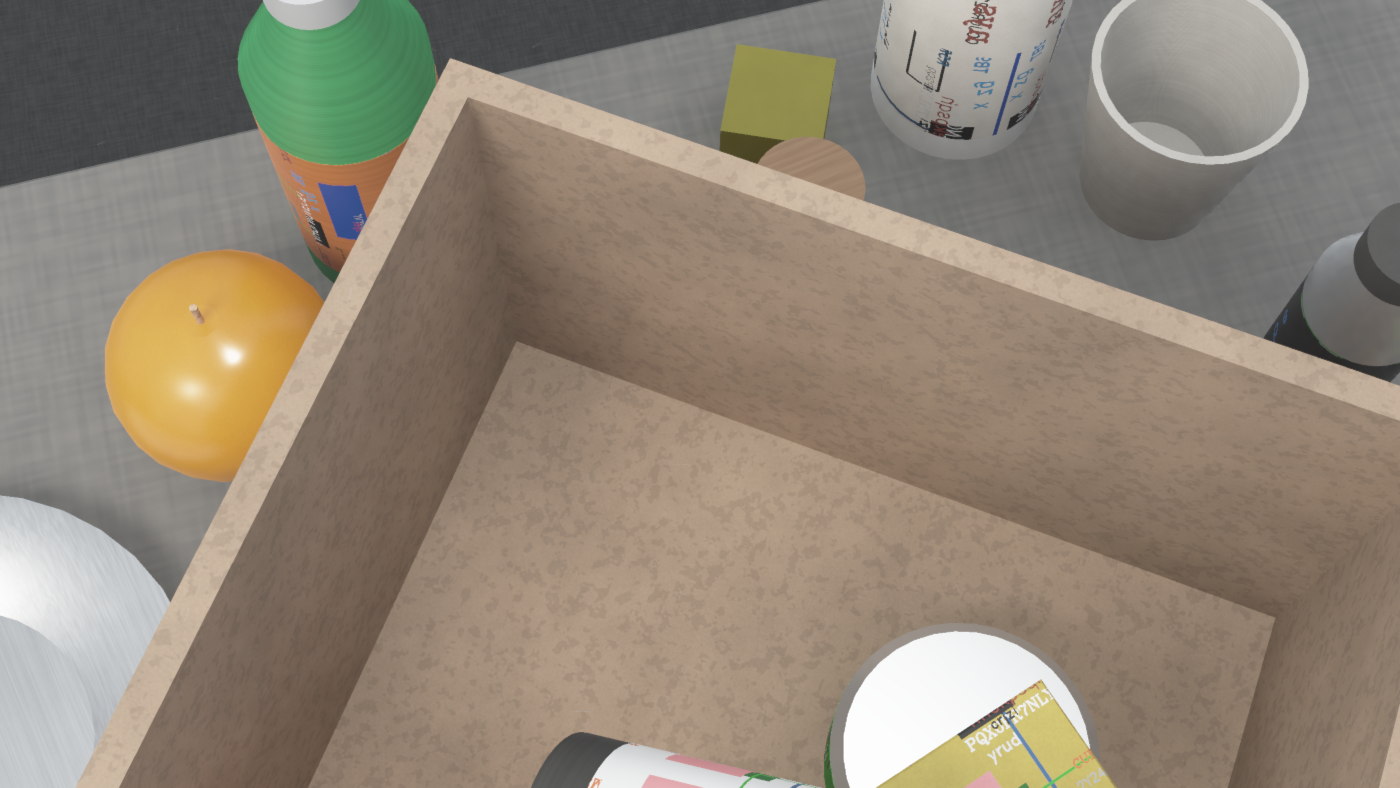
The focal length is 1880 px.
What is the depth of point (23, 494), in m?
0.655
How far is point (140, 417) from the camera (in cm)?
60.7
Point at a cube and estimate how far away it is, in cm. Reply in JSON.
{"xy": [774, 100], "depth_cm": 67.5}
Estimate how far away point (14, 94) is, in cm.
170.2
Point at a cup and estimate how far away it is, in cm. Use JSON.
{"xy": [1184, 105], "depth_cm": 69.8}
